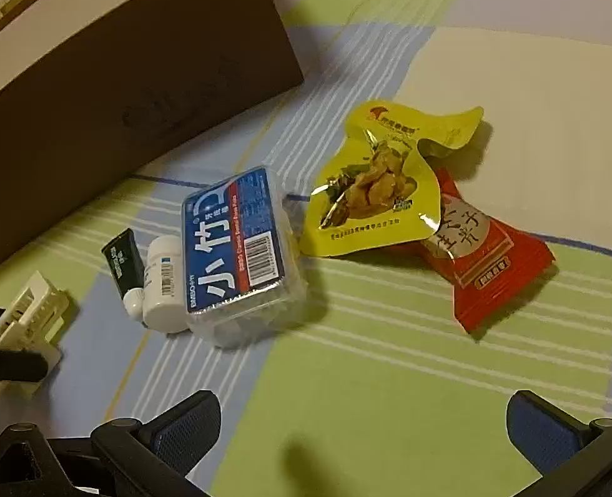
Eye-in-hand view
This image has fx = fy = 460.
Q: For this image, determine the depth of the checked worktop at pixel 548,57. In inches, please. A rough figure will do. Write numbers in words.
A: Ten inches.
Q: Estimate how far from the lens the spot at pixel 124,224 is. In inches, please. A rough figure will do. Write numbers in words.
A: Twelve inches.
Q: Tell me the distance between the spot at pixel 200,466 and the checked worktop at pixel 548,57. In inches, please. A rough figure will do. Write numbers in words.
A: Twelve inches.
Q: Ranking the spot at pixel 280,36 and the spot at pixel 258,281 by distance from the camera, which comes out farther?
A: The spot at pixel 280,36.
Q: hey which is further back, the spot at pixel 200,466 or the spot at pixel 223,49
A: The spot at pixel 223,49.
